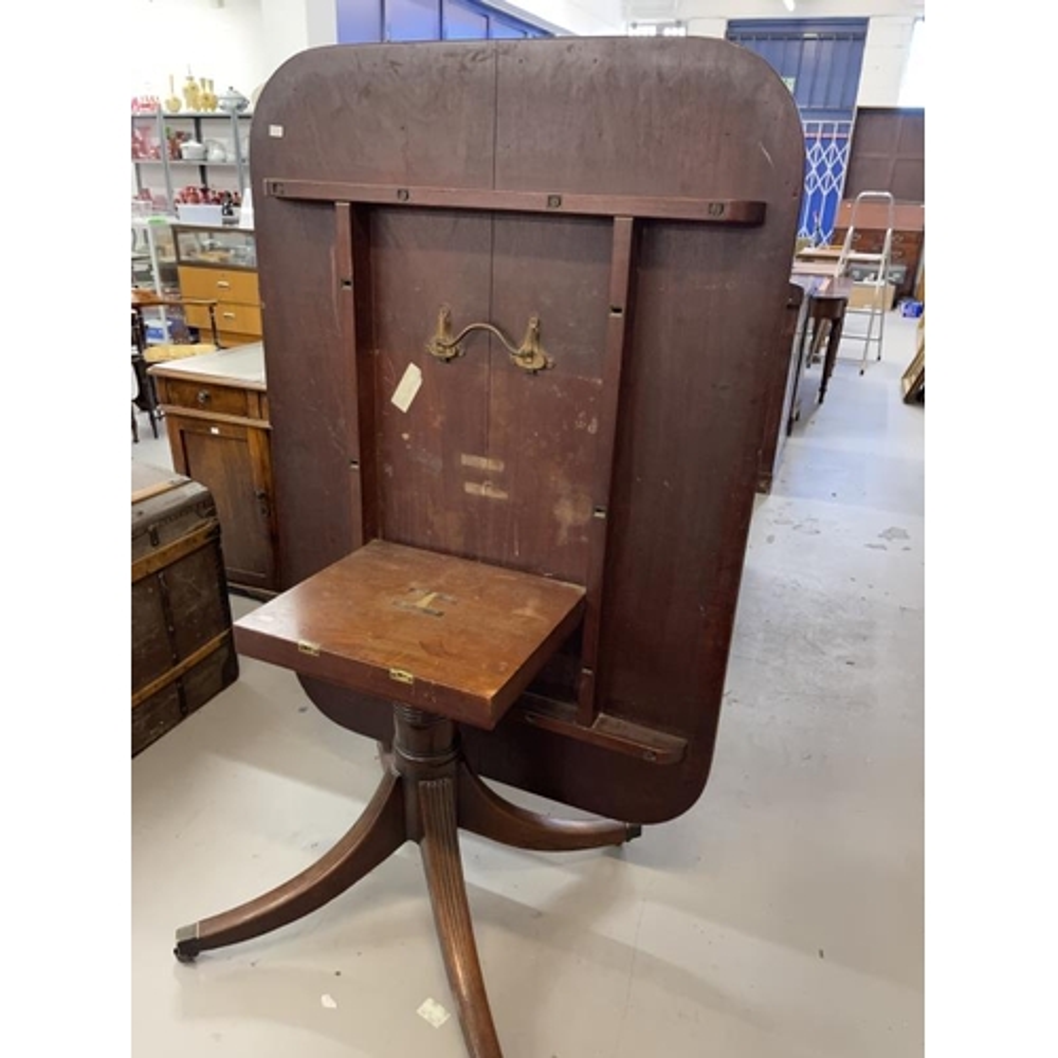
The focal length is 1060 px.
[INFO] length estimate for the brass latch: 0.2 m
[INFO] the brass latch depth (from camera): 1.7 m
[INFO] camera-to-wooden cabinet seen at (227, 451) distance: 3.0 m
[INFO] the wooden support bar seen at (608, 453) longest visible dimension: 0.8 m
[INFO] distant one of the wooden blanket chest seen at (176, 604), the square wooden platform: the wooden blanket chest
